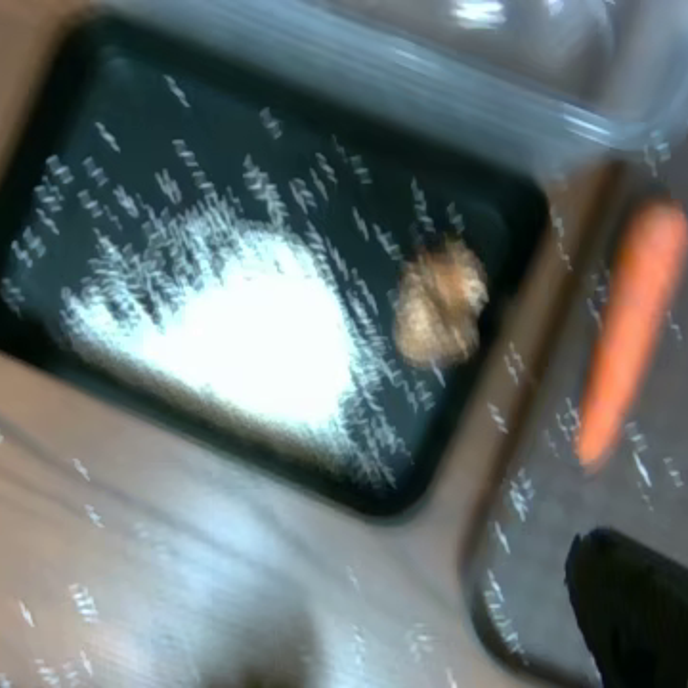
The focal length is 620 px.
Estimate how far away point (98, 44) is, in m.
0.342
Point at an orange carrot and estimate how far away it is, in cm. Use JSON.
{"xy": [652, 255], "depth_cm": 30.6}
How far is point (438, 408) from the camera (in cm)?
33.5
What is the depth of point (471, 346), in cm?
32.8
